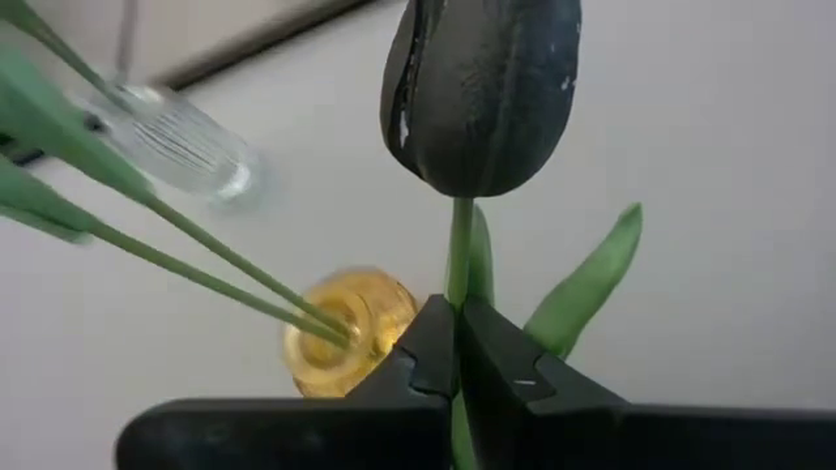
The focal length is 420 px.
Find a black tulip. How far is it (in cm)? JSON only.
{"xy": [480, 73], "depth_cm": 7.7}
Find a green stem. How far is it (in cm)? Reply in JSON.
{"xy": [213, 285], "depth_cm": 33.9}
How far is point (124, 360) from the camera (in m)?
0.353
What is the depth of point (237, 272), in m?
0.343
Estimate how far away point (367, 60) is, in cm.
36.4
